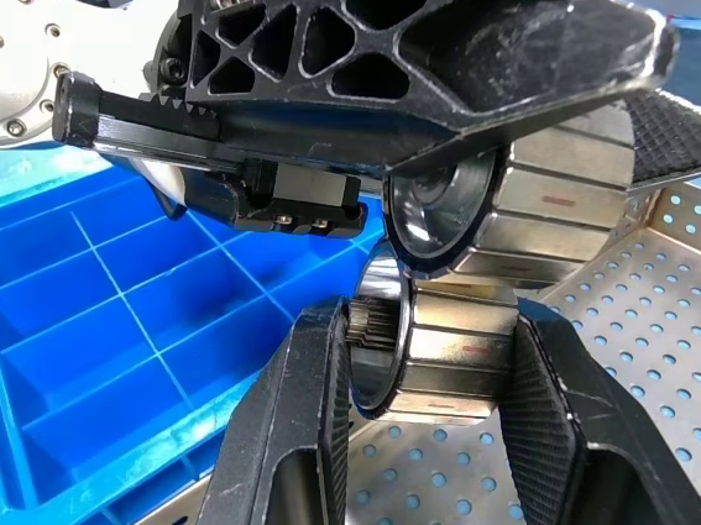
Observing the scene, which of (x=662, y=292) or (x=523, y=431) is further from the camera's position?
(x=662, y=292)

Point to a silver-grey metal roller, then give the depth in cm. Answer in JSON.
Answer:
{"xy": [553, 219], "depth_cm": 6.3}

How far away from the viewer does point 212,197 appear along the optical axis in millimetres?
127

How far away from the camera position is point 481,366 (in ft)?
0.262

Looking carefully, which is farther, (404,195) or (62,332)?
(62,332)

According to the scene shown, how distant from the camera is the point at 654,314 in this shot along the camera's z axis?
26.2 cm

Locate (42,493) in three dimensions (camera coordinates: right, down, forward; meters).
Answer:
(-0.103, 0.078, 0.166)

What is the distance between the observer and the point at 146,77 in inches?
5.47

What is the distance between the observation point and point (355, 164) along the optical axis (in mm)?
76

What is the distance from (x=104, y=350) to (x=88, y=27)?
0.156 m

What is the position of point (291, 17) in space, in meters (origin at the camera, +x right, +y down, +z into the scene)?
(-0.009, -0.036, 0.072)

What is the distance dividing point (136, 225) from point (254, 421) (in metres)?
0.296

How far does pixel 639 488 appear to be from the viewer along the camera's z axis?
55mm

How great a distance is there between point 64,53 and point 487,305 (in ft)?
0.469

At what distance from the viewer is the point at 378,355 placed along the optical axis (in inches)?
3.75

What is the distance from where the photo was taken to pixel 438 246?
0.070 metres

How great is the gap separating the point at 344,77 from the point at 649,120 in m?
0.054

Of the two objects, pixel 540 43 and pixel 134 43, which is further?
pixel 134 43
